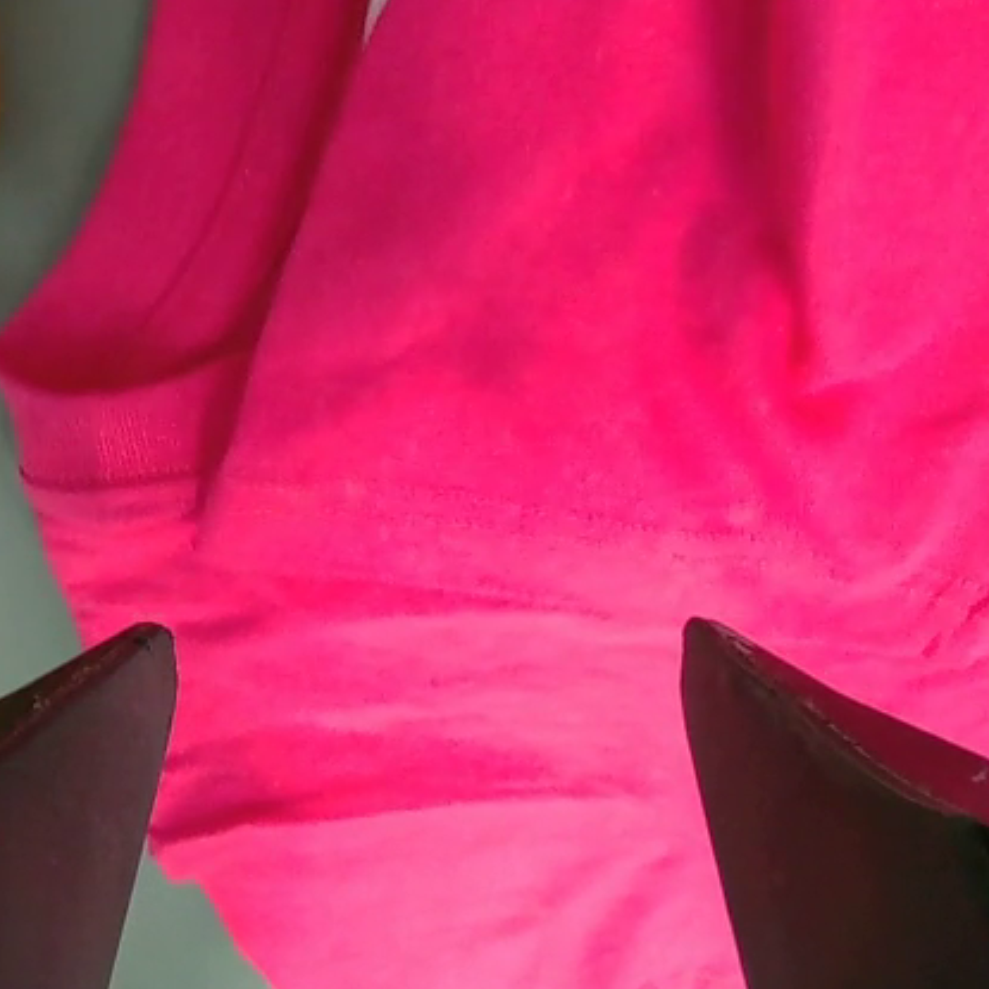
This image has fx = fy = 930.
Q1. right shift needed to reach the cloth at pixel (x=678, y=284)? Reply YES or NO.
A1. YES

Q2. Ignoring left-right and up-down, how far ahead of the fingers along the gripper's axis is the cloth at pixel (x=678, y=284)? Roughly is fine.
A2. Roughly 0.05 metres

